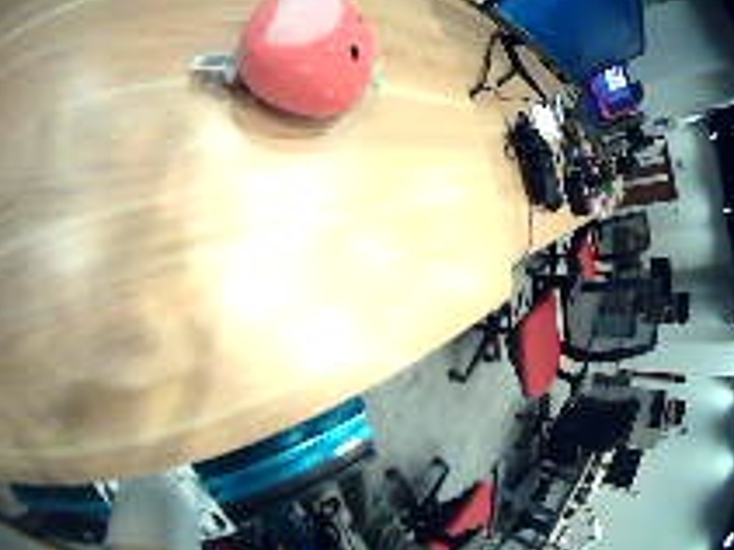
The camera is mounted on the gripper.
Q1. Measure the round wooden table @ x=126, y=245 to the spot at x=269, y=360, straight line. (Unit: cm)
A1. 14.6

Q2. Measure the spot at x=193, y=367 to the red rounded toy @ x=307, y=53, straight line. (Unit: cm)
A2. 24.7

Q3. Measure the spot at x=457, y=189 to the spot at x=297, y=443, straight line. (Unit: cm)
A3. 38.3

